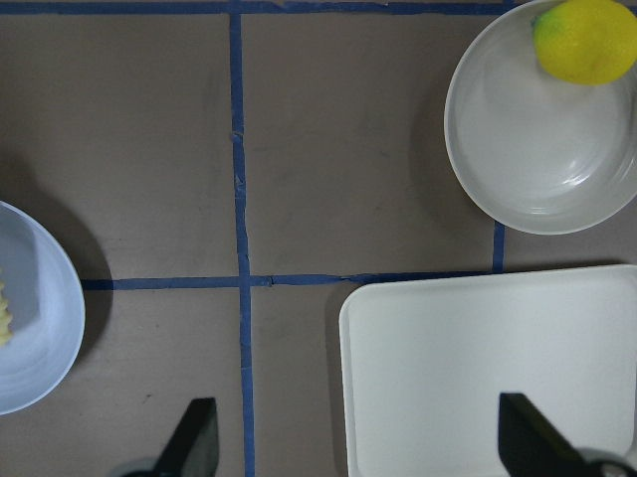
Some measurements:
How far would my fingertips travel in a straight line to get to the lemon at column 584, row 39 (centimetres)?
34.4 cm.
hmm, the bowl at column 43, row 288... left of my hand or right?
Left.
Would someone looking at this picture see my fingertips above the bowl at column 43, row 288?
No.
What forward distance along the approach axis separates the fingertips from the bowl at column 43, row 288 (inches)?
10.0 in.
